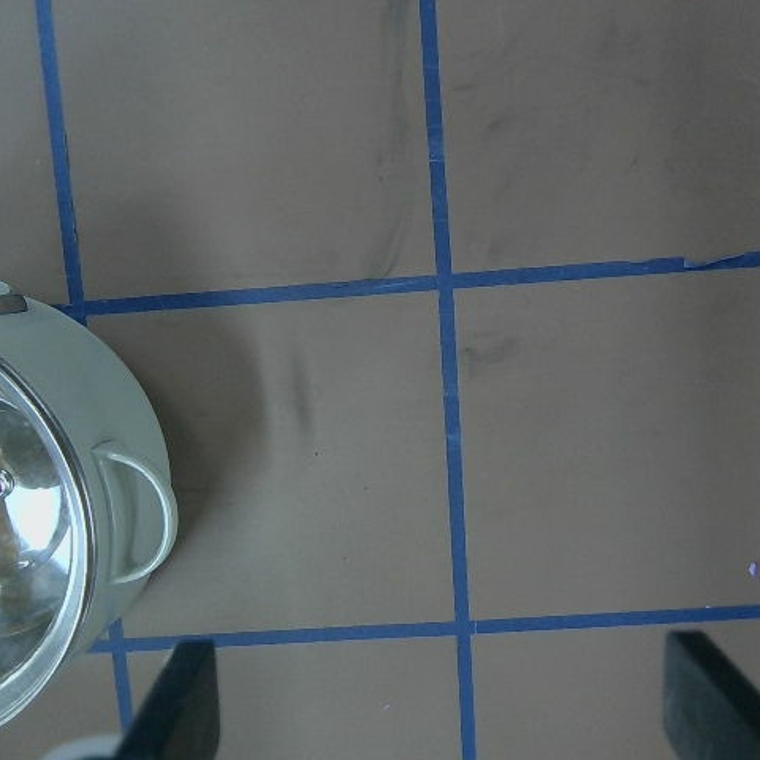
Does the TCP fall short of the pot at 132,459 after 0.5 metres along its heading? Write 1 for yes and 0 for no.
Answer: 0
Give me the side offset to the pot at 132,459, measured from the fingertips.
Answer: 0.138 metres left.
